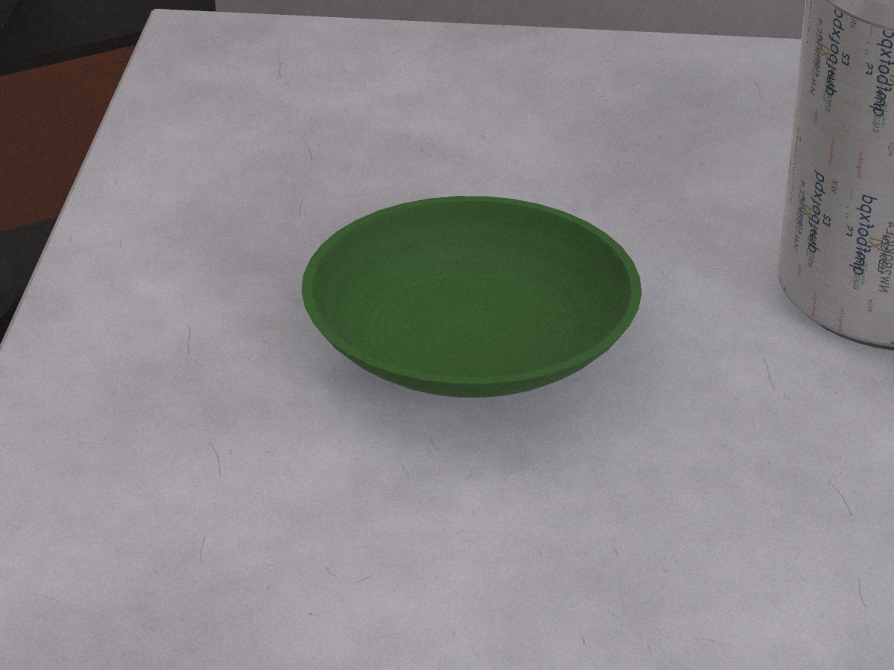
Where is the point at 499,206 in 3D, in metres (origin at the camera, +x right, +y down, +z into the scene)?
(0.016, -0.040, 0.699)

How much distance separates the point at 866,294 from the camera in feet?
2.158

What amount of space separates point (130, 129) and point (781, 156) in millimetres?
223

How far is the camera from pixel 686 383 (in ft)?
2.153

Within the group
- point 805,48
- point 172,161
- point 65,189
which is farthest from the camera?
point 65,189

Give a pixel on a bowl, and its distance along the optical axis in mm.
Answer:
(471, 294), 687 mm

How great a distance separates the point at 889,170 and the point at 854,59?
0.110ft

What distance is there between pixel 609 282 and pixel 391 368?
0.083m

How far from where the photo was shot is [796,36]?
1.016 meters

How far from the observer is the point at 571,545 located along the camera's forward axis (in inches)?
23.48

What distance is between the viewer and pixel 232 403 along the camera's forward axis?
0.647 metres

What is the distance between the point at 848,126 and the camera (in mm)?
634

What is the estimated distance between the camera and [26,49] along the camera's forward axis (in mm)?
1951

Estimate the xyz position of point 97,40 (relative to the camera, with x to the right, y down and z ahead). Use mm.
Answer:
(-304, -256, 1965)

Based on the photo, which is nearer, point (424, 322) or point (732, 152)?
point (424, 322)

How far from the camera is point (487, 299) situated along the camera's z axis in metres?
0.684

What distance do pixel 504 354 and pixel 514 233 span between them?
52 millimetres

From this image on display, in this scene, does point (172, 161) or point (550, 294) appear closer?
point (550, 294)
